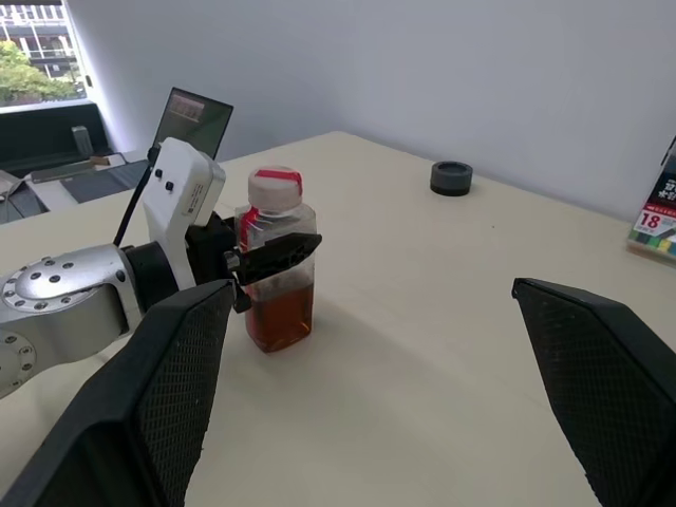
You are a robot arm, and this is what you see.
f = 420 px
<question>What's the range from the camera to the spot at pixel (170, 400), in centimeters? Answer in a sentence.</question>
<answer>I'd say 7 cm.</answer>
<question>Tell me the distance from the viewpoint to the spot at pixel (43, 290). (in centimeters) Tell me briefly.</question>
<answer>23 cm from the camera.</answer>
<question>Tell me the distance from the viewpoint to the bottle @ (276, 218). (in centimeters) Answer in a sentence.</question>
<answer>It's roughly 29 cm from the lens.</answer>
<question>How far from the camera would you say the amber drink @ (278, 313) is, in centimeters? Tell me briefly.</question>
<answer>About 33 cm.</answer>
